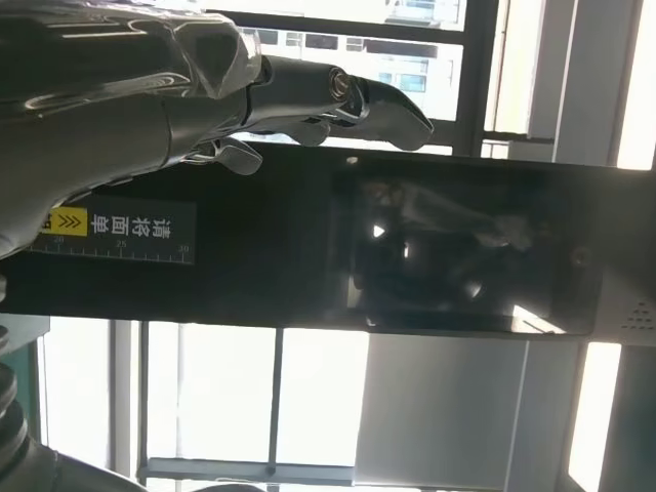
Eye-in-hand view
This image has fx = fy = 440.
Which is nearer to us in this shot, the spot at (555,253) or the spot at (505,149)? the spot at (555,253)
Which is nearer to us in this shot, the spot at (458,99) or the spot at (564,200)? the spot at (564,200)
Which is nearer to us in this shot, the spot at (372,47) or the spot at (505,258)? the spot at (505,258)
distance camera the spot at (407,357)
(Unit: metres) about 2.31 m
